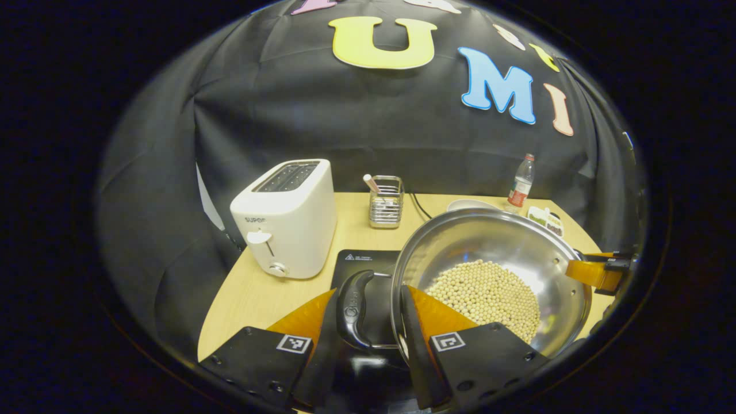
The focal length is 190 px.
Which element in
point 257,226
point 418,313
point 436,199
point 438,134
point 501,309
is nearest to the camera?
point 418,313

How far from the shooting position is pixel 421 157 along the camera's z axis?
1.823ft

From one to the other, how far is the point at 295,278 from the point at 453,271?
0.28 m

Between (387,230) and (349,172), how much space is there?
26.1 centimetres

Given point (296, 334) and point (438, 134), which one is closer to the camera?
point (296, 334)

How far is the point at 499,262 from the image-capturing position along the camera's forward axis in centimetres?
22.6

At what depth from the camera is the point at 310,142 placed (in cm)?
50.7

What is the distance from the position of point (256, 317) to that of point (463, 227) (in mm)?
375

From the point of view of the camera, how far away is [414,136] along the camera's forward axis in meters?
0.51

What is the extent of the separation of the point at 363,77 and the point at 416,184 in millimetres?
434

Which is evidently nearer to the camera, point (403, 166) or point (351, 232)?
point (351, 232)

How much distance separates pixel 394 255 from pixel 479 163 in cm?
52.9

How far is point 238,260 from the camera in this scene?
0.34m

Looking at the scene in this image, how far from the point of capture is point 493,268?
21.7cm

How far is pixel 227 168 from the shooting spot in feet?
1.65

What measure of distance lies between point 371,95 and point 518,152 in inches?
24.13

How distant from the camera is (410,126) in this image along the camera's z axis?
0.49 meters

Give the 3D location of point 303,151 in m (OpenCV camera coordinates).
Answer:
(-0.202, -0.214, 0.522)

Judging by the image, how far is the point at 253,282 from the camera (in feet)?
0.96

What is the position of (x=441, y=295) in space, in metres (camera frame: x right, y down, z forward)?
(0.089, 0.116, 0.189)

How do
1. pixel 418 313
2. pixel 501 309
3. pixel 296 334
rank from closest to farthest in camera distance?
pixel 296 334 → pixel 418 313 → pixel 501 309

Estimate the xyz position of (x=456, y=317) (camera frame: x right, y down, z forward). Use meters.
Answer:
(0.055, 0.074, 0.087)

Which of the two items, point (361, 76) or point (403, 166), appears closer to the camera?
point (361, 76)
